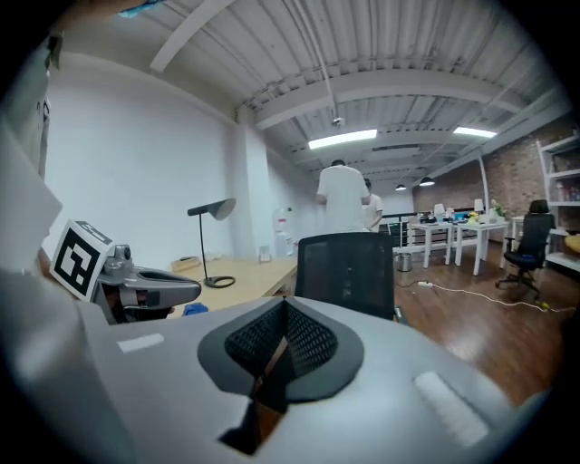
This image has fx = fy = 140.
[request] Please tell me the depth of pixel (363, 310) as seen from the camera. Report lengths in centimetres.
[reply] 54.3 centimetres from the camera.
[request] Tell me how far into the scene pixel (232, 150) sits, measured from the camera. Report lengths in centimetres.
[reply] 178.7 centimetres or so.
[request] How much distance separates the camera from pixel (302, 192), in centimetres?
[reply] Looks like 437.4 centimetres.
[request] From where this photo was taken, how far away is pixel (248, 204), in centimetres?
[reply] Approximately 176.4 centimetres.
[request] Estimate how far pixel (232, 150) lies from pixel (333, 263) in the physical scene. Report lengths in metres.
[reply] 2.047 metres or so.
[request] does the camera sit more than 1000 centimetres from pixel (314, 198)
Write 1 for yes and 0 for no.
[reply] 0
